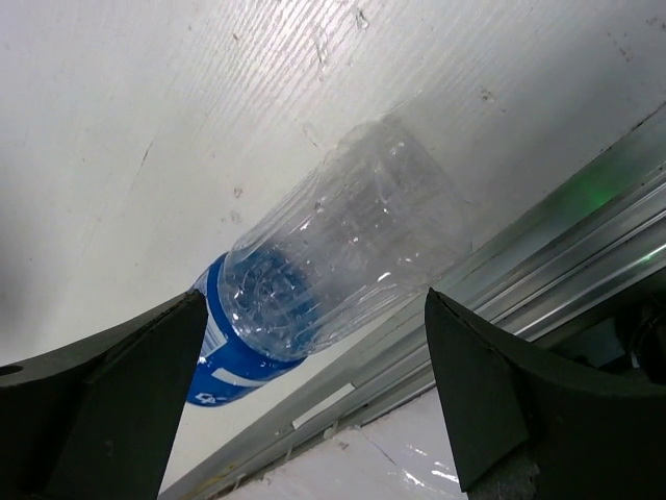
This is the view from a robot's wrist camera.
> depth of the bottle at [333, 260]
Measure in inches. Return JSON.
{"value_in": 8.3}
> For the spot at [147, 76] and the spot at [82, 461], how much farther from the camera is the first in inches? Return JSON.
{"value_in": 4.4}
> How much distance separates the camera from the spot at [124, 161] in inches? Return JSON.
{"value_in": 8.5}
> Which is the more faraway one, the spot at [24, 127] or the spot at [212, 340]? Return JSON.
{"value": "spot at [24, 127]"}
